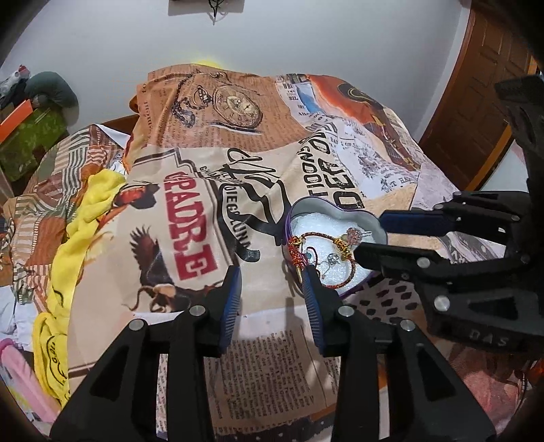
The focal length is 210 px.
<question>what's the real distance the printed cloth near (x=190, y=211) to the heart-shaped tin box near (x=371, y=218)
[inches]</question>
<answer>7.1 inches</answer>
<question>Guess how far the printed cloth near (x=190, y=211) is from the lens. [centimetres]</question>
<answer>19.4 centimetres</answer>
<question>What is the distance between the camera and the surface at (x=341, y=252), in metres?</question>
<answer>0.182 metres</answer>
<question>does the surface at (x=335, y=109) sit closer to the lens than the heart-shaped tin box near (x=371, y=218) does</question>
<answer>no</answer>
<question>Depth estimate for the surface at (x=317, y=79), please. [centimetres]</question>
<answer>59.4 centimetres</answer>
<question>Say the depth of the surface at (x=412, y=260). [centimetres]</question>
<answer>9.3 centimetres</answer>
